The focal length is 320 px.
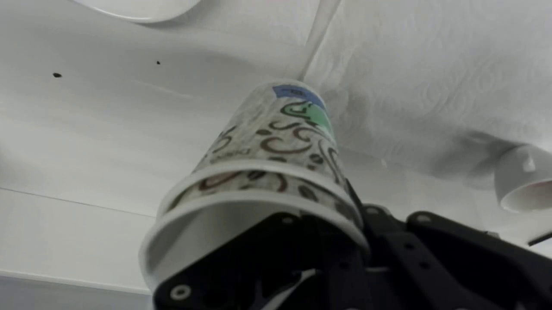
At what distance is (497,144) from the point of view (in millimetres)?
305

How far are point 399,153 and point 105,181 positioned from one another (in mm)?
361

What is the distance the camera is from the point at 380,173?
1.175ft

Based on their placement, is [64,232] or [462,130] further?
[64,232]

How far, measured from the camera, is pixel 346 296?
0.243 ft

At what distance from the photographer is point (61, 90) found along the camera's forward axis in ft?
0.927

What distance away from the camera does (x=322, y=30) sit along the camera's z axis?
0.220 meters

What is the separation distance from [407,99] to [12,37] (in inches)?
12.34

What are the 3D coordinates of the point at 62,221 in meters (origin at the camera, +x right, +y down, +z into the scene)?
(-0.303, 0.090, 0.444)

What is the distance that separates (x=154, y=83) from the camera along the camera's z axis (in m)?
0.270

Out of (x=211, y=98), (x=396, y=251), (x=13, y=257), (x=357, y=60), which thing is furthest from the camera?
(x=13, y=257)

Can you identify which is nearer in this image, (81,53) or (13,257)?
(81,53)

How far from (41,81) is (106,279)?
10.70 inches

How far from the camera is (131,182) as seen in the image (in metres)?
0.409

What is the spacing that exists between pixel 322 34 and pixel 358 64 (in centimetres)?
3.8

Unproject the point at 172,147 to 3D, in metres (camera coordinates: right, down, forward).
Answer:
(-0.115, -0.011, 0.344)

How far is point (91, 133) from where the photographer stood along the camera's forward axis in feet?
1.088
